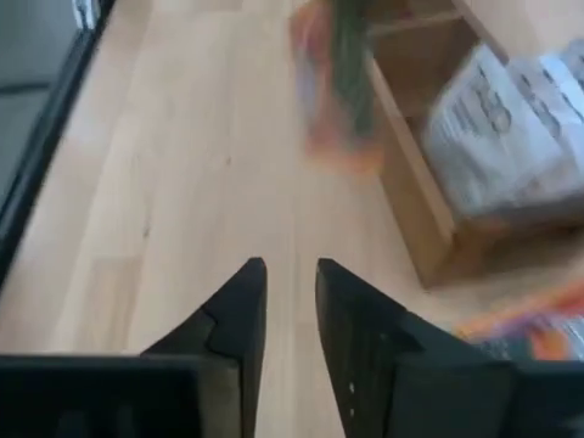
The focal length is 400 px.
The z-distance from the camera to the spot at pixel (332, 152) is 27.5cm.
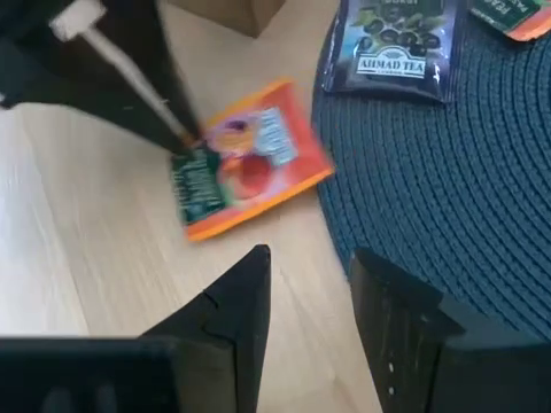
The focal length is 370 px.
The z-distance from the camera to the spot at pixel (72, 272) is 19.3cm.
